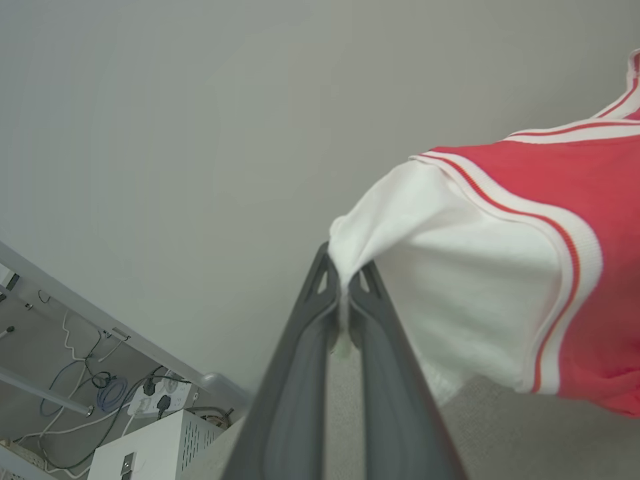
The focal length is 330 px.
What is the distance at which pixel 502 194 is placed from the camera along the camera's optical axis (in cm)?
13.5

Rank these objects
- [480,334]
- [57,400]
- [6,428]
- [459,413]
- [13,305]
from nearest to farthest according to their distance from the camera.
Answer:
1. [480,334]
2. [459,413]
3. [57,400]
4. [6,428]
5. [13,305]

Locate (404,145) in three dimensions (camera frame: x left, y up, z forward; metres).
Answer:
(-0.136, 0.154, 0.516)

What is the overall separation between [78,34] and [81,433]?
1.242 m

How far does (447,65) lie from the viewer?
0.466 m

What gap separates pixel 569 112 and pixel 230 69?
2.035 ft

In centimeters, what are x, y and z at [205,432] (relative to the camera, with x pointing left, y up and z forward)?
(27.4, -45.9, 78.3)

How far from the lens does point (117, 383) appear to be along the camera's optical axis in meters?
1.149

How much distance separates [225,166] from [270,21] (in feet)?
0.621

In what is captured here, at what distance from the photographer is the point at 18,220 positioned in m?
0.407

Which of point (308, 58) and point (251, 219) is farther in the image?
point (251, 219)

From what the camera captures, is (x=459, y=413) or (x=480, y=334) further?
(x=459, y=413)

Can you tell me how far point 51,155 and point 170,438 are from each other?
2.040 ft

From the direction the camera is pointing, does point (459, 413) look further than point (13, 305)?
No

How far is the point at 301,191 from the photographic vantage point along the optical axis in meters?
0.504

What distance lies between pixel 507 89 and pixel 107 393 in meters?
1.447

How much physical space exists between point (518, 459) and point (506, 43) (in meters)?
0.549

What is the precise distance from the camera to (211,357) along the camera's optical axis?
2.092 feet

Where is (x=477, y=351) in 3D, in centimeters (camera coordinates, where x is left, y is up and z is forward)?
(-6.9, -4.9, 14.2)

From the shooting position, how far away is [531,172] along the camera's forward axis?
14.8 centimetres

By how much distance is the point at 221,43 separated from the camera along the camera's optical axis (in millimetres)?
370

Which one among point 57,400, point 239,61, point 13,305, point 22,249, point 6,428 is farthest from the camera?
point 13,305

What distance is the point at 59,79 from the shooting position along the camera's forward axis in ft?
1.126
